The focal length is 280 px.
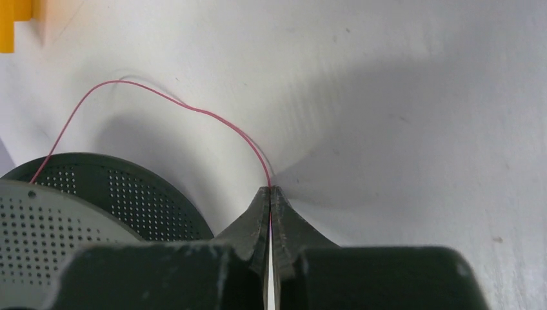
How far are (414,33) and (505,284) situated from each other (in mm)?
99

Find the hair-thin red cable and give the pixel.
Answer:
[194, 110]

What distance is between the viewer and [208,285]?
0.093ft

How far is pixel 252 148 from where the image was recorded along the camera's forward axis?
14.9cm

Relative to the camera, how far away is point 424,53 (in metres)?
0.090

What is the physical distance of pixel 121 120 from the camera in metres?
0.215

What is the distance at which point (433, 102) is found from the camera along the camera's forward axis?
0.094m

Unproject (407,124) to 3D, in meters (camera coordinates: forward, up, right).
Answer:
(0.101, 0.011, 0.051)

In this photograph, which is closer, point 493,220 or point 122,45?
point 493,220

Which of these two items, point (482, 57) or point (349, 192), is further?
point (349, 192)

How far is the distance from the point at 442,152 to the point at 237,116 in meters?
0.095

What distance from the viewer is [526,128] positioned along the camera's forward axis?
8.3 centimetres

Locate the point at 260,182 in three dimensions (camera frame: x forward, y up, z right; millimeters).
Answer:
(154, -16, -5)

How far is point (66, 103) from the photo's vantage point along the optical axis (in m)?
0.262

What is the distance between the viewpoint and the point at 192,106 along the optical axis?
0.163 meters

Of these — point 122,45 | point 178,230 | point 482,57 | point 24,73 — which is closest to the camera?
point 482,57

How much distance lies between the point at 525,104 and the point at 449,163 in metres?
0.027
